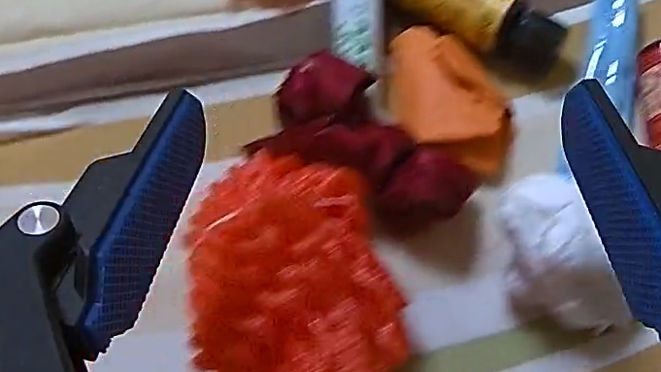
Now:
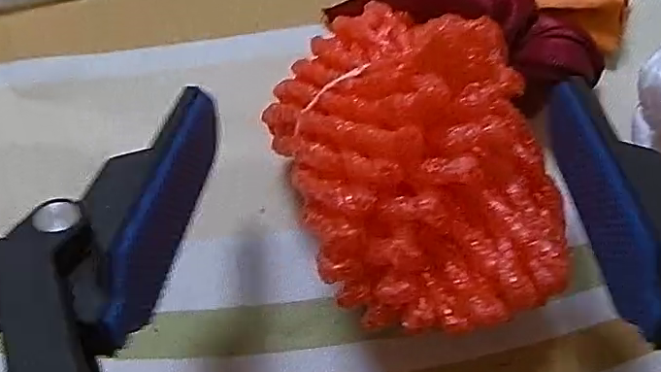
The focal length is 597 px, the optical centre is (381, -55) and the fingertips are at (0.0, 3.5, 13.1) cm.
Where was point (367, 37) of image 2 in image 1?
[247, 185]
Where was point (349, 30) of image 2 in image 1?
[239, 176]
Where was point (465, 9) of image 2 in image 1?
[334, 155]
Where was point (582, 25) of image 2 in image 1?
[458, 155]
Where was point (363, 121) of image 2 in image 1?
[228, 257]
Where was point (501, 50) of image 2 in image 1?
[359, 192]
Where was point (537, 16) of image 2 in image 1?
[413, 150]
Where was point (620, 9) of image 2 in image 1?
[500, 134]
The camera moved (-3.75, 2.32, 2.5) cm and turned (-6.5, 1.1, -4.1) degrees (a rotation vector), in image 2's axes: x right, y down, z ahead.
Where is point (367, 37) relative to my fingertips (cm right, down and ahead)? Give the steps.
In image 1: (247, 185)
Lens distortion: too large to triangulate
Depth by eye ≈ 11.8 cm
Right of the camera = (x - centre x) · depth / focal length = (367 - 381) · 11.8 / 597 = -0.3 cm
Down from the camera = (y - centre y) · depth / focal length = (37 - (-55)) · 11.8 / 597 = 1.8 cm
From the fingertips = (right, down, depth) - fingertips = (-0.3, 1.8, 11.8) - (0.0, 3.5, 13.1) = (-0.3, -1.7, -1.3) cm
Between the fingers? no
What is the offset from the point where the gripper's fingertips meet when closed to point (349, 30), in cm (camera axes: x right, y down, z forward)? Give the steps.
In image 1: (239, 176)
Lens distortion: too large to triangulate
Depth by eye ≈ 12.0 cm
Right of the camera = (x - centre x) · depth / focal length = (349 - 381) · 12.0 / 597 = -0.6 cm
Down from the camera = (y - centre y) · depth / focal length = (30 - (-55)) · 12.0 / 597 = 1.7 cm
From the fingertips = (right, down, depth) - fingertips = (-0.6, 1.7, 12.0) - (0.0, 3.5, 13.1) = (-0.6, -1.8, -1.1) cm
Between the fingers? no
